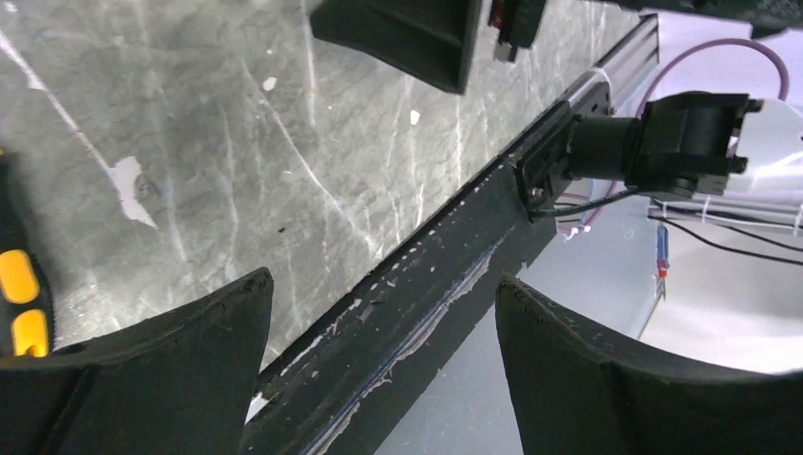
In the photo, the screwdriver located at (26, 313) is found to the left of the gripper.
